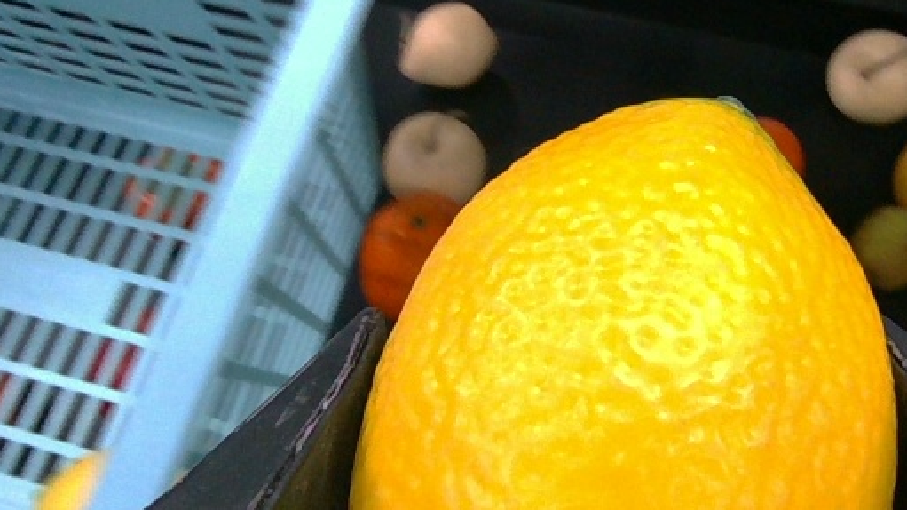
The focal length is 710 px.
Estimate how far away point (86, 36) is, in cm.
33.6
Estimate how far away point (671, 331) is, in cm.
6.6
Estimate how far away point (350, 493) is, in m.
0.079
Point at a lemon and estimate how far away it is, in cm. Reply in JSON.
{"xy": [623, 349], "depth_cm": 6.5}
